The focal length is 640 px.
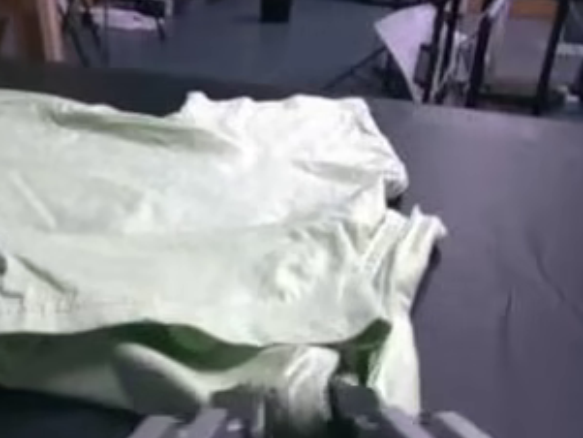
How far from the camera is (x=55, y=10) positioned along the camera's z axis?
1.200 m

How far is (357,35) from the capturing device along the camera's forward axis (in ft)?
16.145

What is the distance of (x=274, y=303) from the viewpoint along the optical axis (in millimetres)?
295

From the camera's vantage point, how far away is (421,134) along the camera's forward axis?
0.555 meters

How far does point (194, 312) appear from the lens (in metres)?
0.280

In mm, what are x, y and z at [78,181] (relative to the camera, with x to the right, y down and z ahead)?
(-139, -24, 411)

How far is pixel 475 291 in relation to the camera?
34.4 cm

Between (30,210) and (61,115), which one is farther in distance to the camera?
(61,115)

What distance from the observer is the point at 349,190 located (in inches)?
16.87

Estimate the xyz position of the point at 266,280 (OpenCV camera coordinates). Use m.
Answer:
(-0.013, 0.030, 0.311)

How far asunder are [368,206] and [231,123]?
0.617ft

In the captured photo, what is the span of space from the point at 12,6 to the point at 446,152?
1.077m

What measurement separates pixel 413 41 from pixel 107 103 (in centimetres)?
291.0

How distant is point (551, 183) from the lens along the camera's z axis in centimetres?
48.3

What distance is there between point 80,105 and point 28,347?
30.8 cm

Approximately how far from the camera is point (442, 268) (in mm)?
364

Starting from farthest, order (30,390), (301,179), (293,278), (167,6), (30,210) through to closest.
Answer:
1. (167,6)
2. (301,179)
3. (30,210)
4. (293,278)
5. (30,390)

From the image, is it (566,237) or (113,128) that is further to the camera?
(113,128)

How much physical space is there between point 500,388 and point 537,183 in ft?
0.800

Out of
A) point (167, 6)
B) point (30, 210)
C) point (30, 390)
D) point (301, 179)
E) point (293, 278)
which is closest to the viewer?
point (30, 390)

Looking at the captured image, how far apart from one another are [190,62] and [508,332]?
382.1 centimetres

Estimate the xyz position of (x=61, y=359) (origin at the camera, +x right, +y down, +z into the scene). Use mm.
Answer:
(-96, 59, 259)

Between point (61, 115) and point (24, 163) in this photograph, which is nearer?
point (24, 163)
